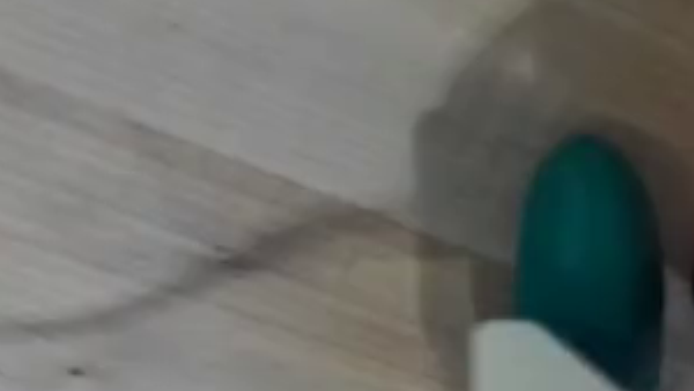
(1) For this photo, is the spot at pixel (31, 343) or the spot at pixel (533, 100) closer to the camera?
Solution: The spot at pixel (533, 100) is closer.
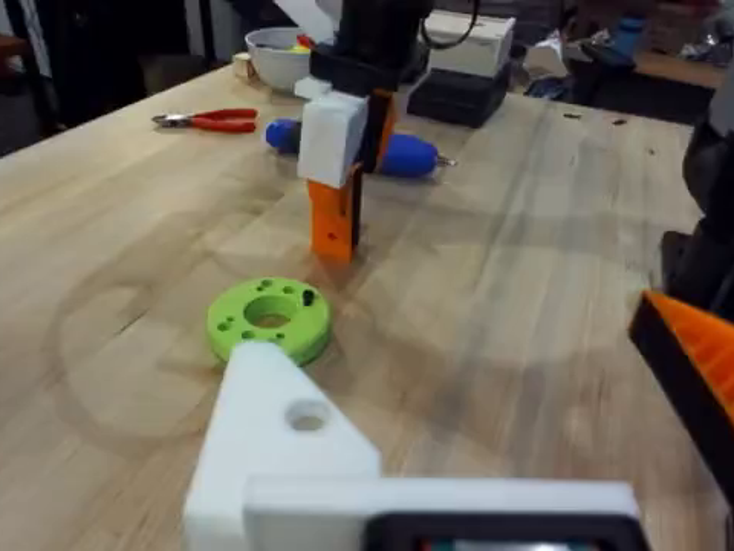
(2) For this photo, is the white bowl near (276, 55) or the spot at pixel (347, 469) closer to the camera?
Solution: The spot at pixel (347, 469) is closer.
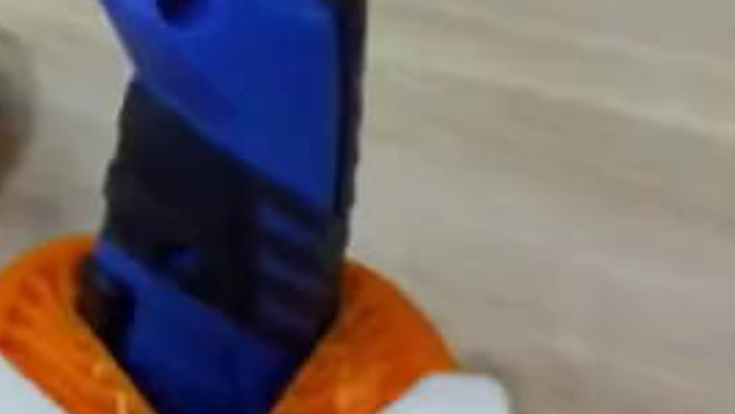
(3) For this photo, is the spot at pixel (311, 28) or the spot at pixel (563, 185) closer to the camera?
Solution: The spot at pixel (311, 28) is closer.
